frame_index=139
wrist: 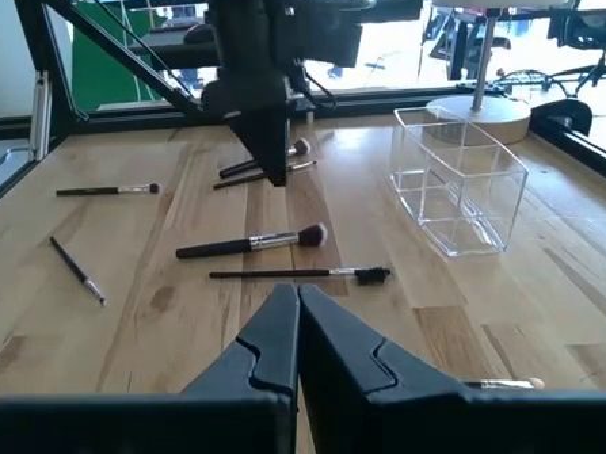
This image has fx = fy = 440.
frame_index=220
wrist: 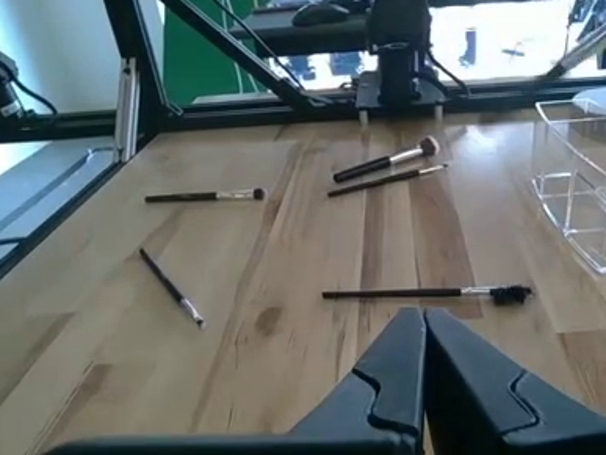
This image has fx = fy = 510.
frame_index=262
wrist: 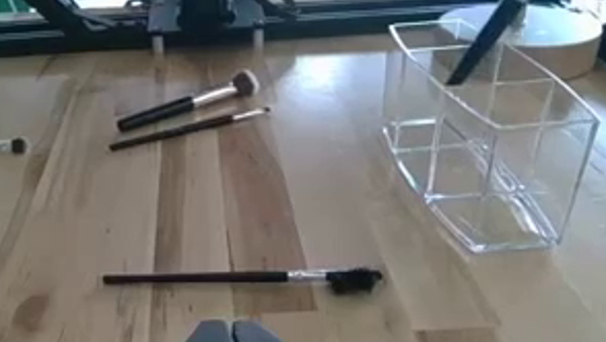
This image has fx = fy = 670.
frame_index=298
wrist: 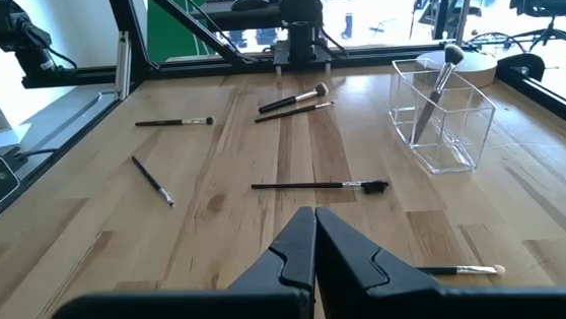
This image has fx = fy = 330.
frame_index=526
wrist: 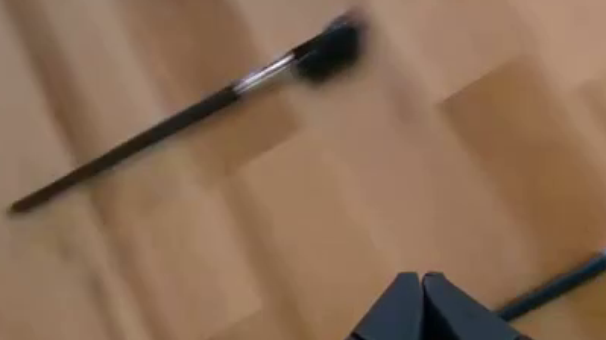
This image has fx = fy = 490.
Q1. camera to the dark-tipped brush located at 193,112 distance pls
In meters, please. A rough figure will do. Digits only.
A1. 0.20

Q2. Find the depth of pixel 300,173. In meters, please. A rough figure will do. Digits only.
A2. 0.18

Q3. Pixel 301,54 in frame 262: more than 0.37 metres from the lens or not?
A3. Yes

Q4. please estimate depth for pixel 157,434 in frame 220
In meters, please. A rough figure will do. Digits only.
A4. 0.30

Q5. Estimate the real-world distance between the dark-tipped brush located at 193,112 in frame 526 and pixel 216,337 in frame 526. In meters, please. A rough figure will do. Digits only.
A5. 0.08

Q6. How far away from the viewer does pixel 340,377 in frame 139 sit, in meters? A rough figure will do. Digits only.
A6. 0.07

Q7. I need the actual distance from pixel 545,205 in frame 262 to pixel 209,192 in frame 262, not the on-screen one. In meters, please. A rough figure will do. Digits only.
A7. 0.21

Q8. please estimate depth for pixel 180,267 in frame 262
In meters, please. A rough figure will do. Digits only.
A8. 0.38

